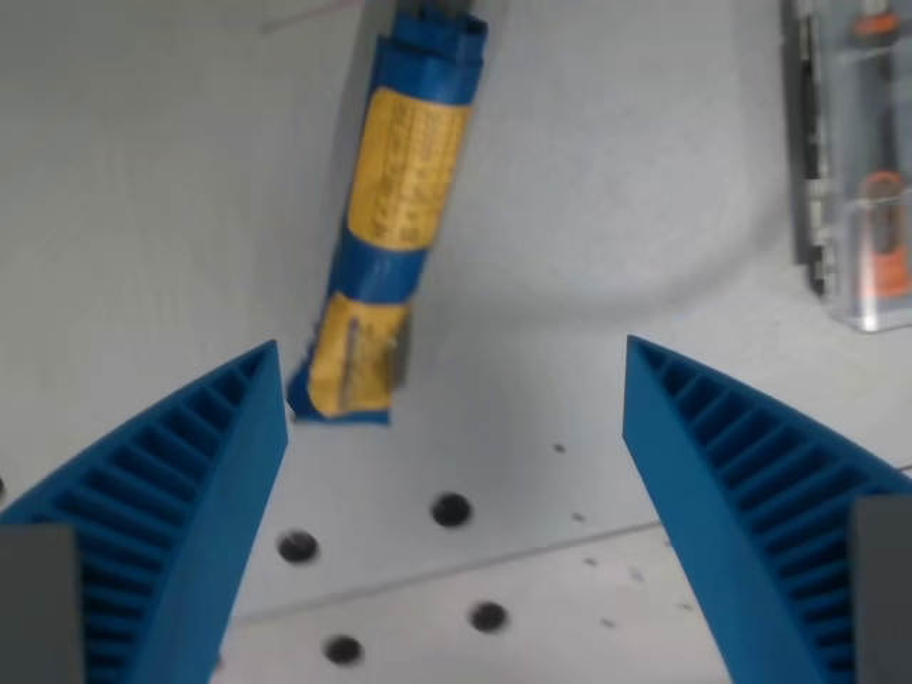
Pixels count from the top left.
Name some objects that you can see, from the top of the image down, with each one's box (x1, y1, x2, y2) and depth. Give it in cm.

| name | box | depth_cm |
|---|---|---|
| clear plastic case | [808, 0, 912, 332] | 30.6 |
| blue and yellow tube | [288, 6, 487, 423] | 26.3 |

